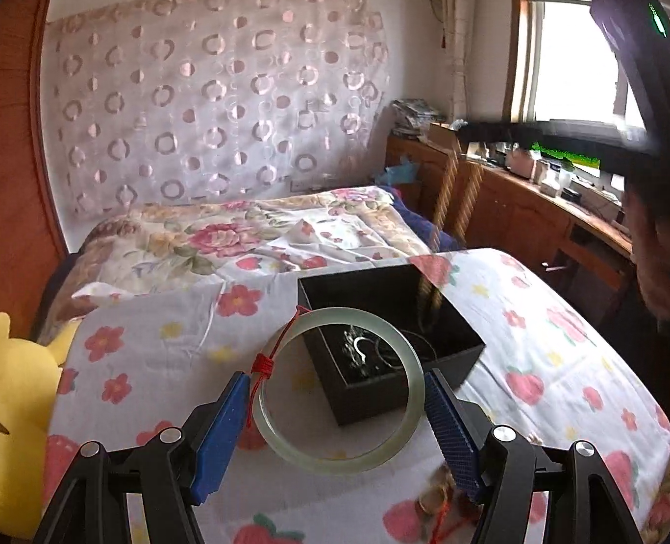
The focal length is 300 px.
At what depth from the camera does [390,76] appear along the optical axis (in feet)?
6.185

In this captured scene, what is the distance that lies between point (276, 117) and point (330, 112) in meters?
0.371

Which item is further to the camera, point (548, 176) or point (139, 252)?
point (548, 176)

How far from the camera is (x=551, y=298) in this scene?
0.387 m

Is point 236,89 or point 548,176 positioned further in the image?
point 236,89

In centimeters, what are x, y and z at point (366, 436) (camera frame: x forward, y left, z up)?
(20.8, -2.4, -12.7)

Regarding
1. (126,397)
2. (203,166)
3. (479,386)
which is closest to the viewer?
(126,397)

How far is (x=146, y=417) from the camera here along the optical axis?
0.644 ft

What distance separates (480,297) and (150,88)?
201.8 cm

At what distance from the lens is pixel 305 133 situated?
6.316 feet

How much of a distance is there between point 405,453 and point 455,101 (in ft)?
7.384

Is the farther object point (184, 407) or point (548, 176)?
point (548, 176)

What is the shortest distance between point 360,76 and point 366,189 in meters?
1.040

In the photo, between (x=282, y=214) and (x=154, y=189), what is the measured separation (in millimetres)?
1134

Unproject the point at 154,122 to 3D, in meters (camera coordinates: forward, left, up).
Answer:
(1.469, 1.117, 0.963)

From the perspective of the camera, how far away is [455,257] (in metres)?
0.458

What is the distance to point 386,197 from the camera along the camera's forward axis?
1381mm

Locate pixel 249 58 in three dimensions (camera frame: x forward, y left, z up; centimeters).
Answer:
(149.3, 53.5, 136.2)

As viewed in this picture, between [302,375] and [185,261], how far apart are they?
781 mm

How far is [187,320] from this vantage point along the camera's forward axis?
0.300m

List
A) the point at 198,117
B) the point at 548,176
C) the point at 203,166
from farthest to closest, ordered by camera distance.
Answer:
the point at 203,166, the point at 198,117, the point at 548,176

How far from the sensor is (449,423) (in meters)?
0.084

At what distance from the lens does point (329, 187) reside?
2193 millimetres
